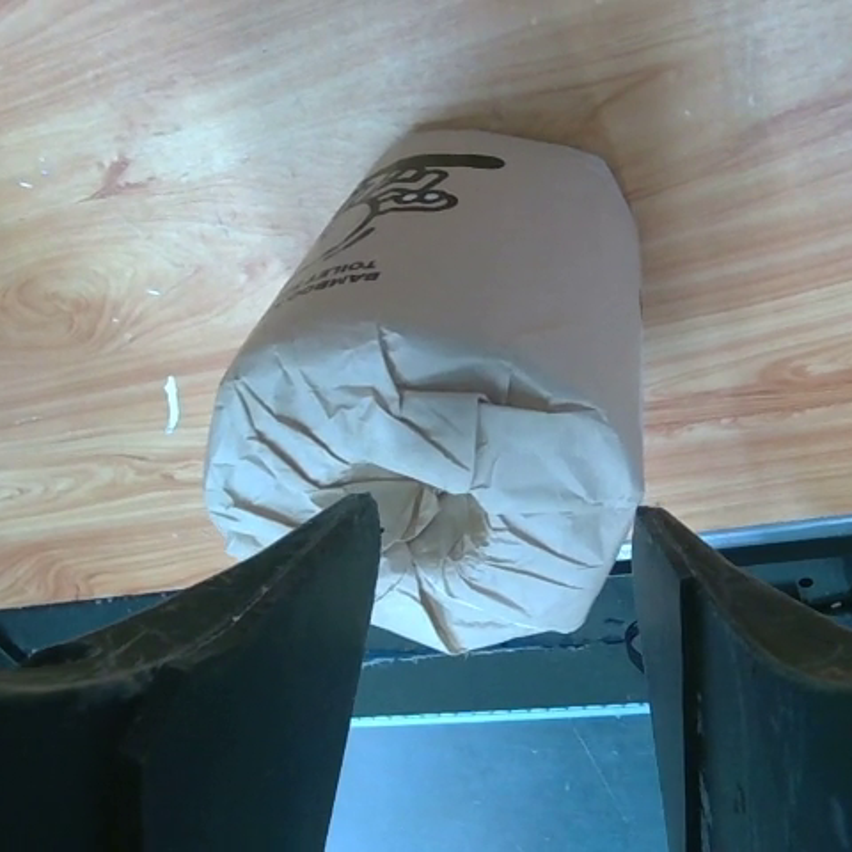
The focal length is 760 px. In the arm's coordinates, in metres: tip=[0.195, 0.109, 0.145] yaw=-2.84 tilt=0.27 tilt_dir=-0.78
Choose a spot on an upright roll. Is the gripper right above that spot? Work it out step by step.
Upright roll: at (444, 355)
Where the gripper would land: (509, 479)
Gap right in the image ≈ -0.013 m
Gap up in the image ≈ 0.024 m
Image right, in the arm's axes = (cos(yaw), sin(yaw)) = (cos(-2.84), sin(-2.84)) = (-0.955, -0.297)
Image up, in the arm's axes = (-sin(yaw), cos(yaw)) = (0.297, -0.955)
Move = gap right × image right + gap up × image up = -0.013 × (-0.955, -0.297) + 0.024 × (0.297, -0.955) = (0.020, -0.019) m
New position = tip + move = (0.195, 0.109) + (0.020, -0.019) = (0.215, 0.090) m
Distance to move = √(0.020² + (-0.019)²) = 0.028 m
Lined up (within 0.02 m)? 0.028 ≥ 0.02, so no
